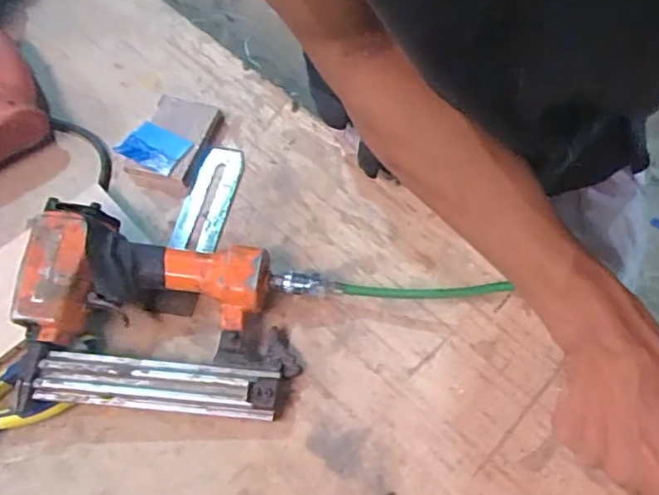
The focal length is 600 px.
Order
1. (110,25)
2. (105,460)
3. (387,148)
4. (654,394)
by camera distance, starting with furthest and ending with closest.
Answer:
1. (110,25)
2. (105,460)
3. (387,148)
4. (654,394)

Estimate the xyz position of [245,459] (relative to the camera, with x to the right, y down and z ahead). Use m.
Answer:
(-0.064, 0.167, 0.487)

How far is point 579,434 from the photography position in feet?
1.202

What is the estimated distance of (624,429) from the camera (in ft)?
1.116

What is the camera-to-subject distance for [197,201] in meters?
0.599

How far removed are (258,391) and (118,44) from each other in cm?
44.3

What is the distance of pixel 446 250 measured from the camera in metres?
0.552

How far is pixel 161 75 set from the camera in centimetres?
67.5

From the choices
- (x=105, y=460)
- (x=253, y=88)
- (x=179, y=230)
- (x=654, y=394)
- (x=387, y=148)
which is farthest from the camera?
(x=253, y=88)

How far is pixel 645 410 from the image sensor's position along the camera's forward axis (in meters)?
0.333

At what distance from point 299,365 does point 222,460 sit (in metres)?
0.094

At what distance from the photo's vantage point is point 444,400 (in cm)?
48.8

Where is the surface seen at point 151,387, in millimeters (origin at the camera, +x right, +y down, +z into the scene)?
(-138, 111, 497)

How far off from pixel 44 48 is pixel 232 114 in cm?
23.7

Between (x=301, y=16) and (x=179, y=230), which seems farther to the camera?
(x=179, y=230)

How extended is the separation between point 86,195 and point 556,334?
18.01 inches

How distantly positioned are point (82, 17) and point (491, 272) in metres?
0.553

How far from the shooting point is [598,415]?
351 millimetres

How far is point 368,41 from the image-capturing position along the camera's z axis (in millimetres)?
352

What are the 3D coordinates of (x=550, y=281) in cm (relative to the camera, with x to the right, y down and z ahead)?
(13.7, 2.1, 35.4)

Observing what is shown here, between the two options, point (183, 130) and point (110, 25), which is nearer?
point (183, 130)

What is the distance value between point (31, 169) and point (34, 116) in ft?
0.171

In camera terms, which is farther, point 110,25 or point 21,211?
point 110,25
